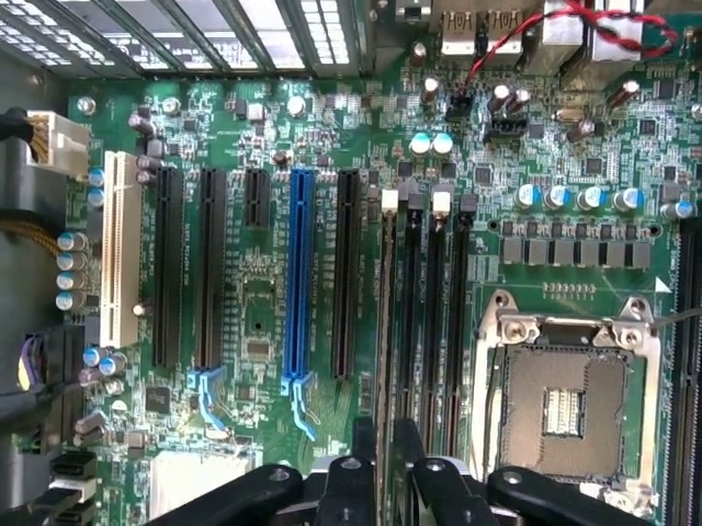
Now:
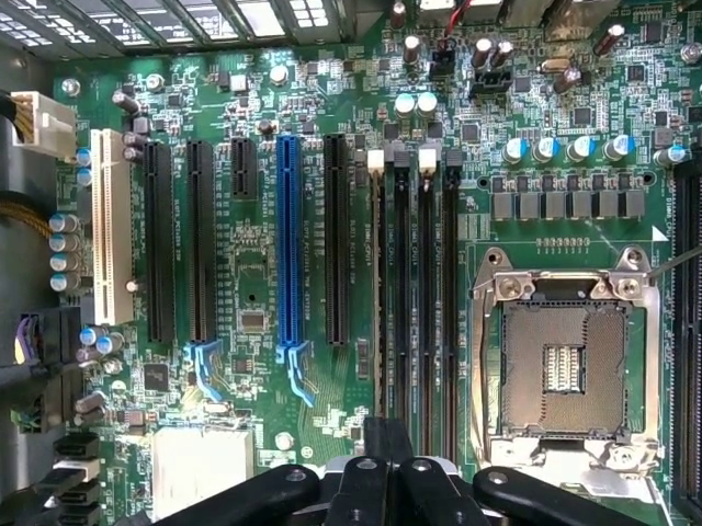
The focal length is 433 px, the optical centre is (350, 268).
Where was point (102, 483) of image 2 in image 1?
[97, 503]
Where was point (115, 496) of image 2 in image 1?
[110, 517]
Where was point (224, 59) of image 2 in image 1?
[242, 87]
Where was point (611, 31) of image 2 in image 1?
[626, 86]
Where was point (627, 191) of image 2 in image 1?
[634, 242]
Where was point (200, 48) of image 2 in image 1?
[218, 75]
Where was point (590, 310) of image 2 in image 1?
[592, 357]
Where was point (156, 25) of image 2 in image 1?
[174, 48]
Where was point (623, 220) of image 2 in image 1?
[629, 270]
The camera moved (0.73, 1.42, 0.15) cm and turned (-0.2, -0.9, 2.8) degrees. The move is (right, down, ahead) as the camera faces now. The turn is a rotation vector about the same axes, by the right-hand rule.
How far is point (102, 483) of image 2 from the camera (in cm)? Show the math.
Match in image 1: (97, 503)
Lens distortion: small
Without the rotation = (97, 503) rotated by (0.2, 0.9, -2.8) degrees = (118, 511)
Shift in y = 511 - 483 = 28 px
Pixels from centre = 511 - 268 = 243 px
Depth = (focal length * move down - pixels from centre * move ahead) / shift = (433 * 1.42 - 243 * 0.15) / 28 = (614.86 - 36.45) / 28 = 578.41 / 28 = 20.7 cm
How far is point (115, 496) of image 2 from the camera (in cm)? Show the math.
Match in image 1: (110, 517)
Lens distortion: small
Without the rotation = (110, 517) rotated by (0.2, 0.9, -2.8) degrees = (132, 524)
Shift in y = 524 - 496 = 28 px
Pixels from centre = 524 - 268 = 256 px
Depth = (focal length * move down - pixels from centre * move ahead) / shift = (433 * 1.42 - 256 * 0.15) / 28 = (614.86 - 38.4) / 28 = 576.46 / 28 = 20.6 cm
